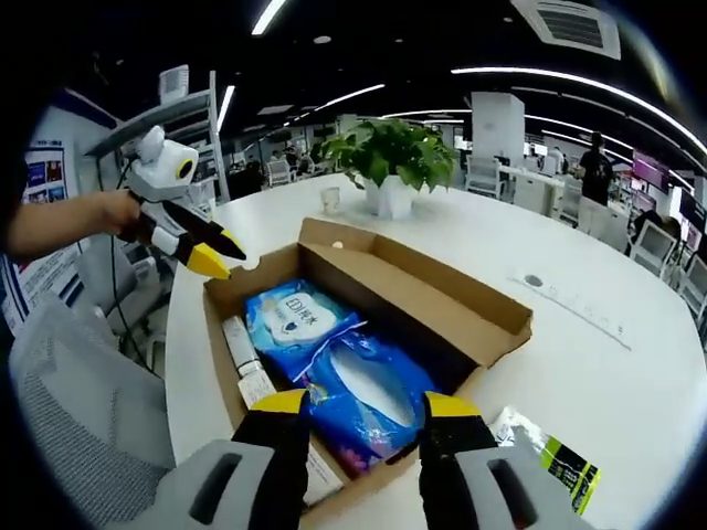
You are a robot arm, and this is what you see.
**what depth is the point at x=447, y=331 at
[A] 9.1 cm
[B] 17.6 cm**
B

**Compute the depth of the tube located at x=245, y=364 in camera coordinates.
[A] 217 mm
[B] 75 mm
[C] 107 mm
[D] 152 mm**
A

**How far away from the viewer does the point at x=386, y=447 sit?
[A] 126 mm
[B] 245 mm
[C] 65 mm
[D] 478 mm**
A

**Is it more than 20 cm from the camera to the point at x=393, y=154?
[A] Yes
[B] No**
A

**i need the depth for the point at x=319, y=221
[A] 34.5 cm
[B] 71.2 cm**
A

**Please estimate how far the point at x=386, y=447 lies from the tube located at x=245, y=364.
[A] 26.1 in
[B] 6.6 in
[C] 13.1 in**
B

